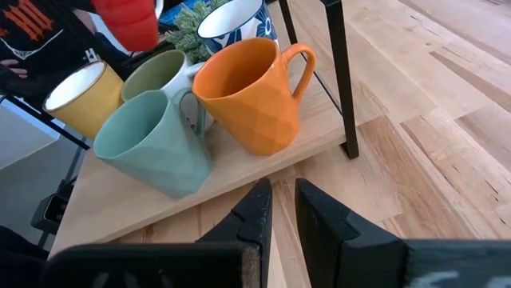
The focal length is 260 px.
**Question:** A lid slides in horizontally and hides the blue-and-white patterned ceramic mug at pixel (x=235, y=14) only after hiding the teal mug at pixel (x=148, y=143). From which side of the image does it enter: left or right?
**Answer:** Left

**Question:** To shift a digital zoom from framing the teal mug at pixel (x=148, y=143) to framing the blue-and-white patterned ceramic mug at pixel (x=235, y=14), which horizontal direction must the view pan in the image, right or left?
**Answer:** Right

